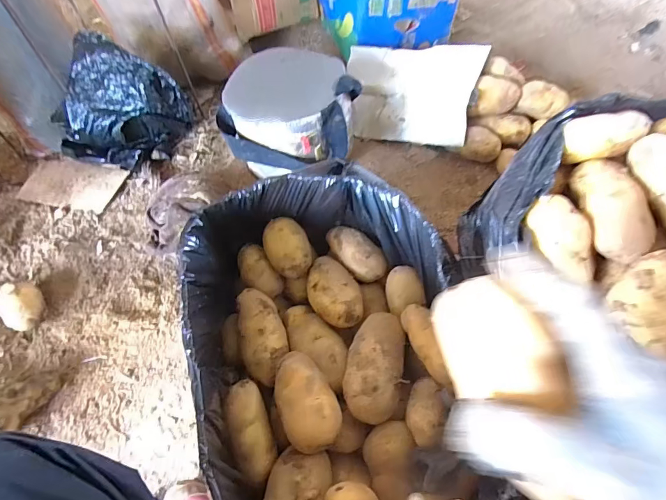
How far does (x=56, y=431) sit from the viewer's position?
0.685 meters

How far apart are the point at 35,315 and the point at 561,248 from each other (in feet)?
2.887

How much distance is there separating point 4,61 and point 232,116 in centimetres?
49.3

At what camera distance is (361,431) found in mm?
485

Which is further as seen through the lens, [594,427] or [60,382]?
[60,382]

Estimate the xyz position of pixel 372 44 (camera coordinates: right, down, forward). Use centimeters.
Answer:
(10.5, -54.2, 102.8)

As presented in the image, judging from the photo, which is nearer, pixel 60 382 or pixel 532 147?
pixel 532 147

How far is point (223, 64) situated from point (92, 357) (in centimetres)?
77.2

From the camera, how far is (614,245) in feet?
1.355

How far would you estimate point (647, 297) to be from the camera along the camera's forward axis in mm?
374

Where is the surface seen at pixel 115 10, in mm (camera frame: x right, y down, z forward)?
(-479, -527, 877)

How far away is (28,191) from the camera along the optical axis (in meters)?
0.943

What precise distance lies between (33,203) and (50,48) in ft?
1.125

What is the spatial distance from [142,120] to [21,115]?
0.291 m

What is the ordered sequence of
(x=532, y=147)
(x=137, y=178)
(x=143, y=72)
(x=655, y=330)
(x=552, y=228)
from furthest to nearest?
(x=137, y=178)
(x=143, y=72)
(x=532, y=147)
(x=552, y=228)
(x=655, y=330)

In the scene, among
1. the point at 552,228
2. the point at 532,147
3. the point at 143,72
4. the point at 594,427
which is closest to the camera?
the point at 594,427

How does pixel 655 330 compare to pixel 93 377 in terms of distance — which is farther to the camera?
pixel 93 377

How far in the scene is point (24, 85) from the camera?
2.862 feet

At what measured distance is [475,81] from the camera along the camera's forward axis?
0.847m

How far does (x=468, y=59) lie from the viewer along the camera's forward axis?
2.828ft

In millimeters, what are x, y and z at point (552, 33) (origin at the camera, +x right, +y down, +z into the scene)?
(666, -654, 1161)

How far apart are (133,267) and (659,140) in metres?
0.915

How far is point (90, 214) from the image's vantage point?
0.892 metres
